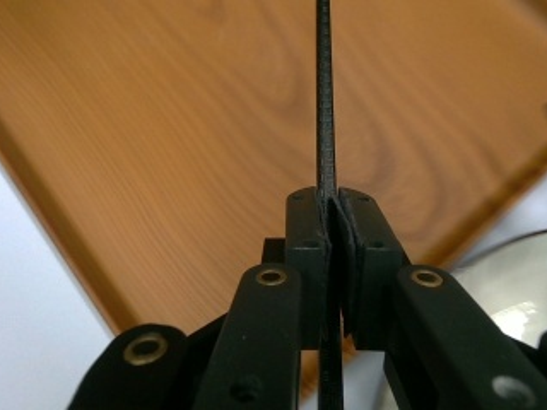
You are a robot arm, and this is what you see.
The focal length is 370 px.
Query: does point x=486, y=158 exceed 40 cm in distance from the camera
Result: No.
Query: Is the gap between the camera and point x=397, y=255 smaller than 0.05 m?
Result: No.
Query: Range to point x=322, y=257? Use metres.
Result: 0.077 m, roughly.
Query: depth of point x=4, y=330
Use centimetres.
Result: About 15.8 cm from the camera.
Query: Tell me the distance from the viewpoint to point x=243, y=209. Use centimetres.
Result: Point x=243, y=209 sits about 16.8 cm away.
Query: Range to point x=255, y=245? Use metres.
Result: Close to 0.163 m.
